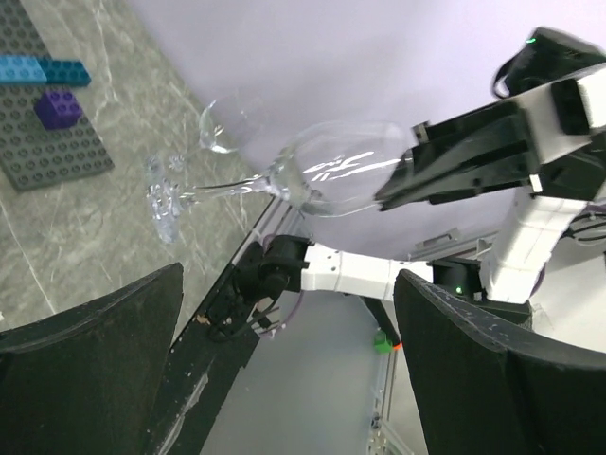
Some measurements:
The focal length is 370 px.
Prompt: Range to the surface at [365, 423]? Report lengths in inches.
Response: 31.9 inches.

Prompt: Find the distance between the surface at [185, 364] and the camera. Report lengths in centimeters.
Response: 52.0 centimeters.

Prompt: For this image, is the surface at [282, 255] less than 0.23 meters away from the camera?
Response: No.

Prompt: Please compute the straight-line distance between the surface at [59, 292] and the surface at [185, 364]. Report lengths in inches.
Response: 7.5 inches.

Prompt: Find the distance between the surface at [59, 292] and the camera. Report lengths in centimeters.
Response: 42.7 centimeters.

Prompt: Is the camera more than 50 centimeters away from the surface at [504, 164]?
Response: No.

